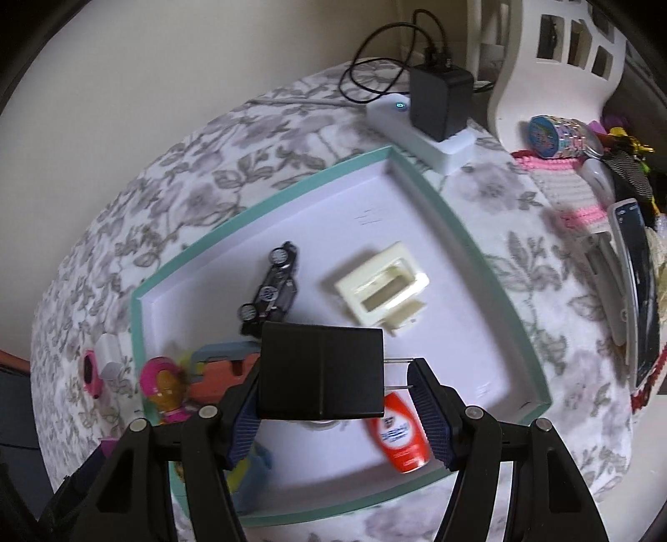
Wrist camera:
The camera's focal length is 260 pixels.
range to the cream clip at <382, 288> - 0.16 meters
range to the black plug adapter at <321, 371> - 0.10 meters
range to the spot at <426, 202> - 0.19 meters
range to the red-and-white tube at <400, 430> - 0.13 meters
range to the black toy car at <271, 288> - 0.17 meters
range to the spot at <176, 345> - 0.20 meters
